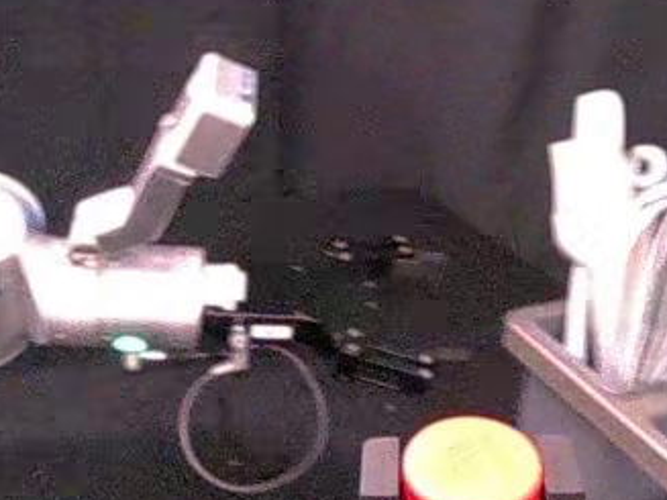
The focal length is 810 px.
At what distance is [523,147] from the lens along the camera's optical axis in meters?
0.956

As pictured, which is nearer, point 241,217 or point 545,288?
point 545,288

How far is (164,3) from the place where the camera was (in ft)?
2.584

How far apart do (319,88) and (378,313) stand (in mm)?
468

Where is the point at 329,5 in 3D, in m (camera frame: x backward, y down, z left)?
(-0.835, -0.260, 0.004)

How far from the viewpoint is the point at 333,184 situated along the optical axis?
94.4 centimetres

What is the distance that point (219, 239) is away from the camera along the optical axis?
0.835 meters

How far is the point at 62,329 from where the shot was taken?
429 mm

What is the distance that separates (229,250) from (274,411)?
0.941 feet

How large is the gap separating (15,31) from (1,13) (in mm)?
20

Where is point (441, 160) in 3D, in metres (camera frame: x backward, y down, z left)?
(-0.957, -0.109, -0.131)

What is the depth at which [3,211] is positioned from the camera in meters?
0.429

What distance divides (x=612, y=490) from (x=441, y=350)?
0.138 meters

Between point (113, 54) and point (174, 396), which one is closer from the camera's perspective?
point (174, 396)

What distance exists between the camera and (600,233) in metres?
0.320

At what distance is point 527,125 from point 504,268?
0.234m

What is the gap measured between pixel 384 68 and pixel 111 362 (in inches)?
17.88

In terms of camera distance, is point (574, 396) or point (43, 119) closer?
point (574, 396)

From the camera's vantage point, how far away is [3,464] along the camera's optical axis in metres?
0.504

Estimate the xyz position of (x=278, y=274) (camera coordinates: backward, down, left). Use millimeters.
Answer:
(-477, 13, 31)

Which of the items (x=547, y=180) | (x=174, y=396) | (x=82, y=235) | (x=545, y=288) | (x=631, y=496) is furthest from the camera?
(x=547, y=180)

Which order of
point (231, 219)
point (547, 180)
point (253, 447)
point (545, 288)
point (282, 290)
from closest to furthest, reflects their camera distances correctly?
point (282, 290), point (253, 447), point (545, 288), point (231, 219), point (547, 180)

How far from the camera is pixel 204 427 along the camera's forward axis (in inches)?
21.19
